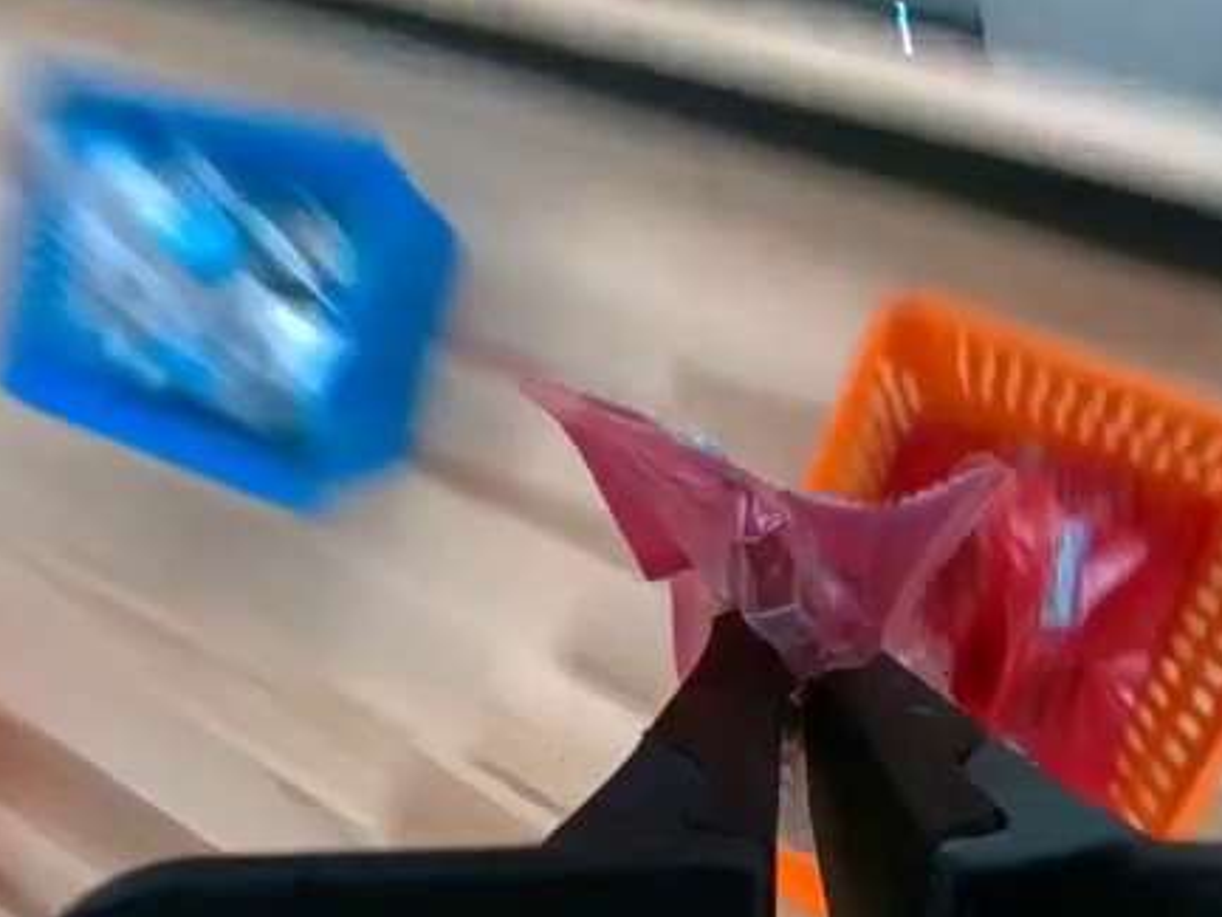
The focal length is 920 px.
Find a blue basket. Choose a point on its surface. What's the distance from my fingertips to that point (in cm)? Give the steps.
Where the fingertips would meet: at (807, 658), depth ≈ 10.9 cm
Blue basket: at (325, 159), depth ≈ 29.1 cm
Ahead = object depth − fingertip depth = 29.1 − 10.9 = 18.2 cm
Right of the fingertips ≈ -13.6 cm
Down from the fingertips ≈ -12.8 cm
Straight-line distance = √(ahead² + right² + down²) = √(18.2² + (-13.6)² + (-12.8)²) = 26.1 cm
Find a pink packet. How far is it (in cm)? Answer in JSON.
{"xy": [766, 534], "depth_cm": 10.4}
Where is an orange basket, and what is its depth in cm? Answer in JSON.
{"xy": [955, 371], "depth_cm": 24.4}
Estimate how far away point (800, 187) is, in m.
0.294
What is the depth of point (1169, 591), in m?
0.250
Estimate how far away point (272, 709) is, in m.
0.367
